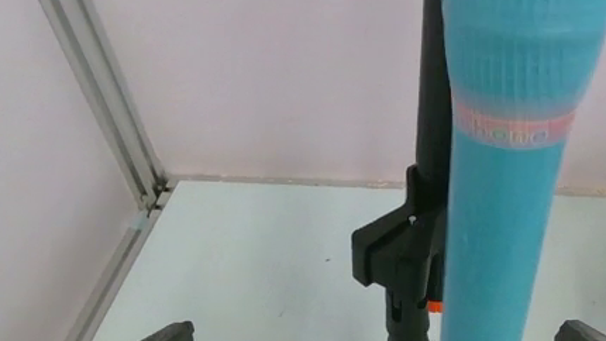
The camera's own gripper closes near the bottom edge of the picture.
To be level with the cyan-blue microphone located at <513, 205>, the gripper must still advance 2.2 in.
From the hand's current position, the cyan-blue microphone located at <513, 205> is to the right.
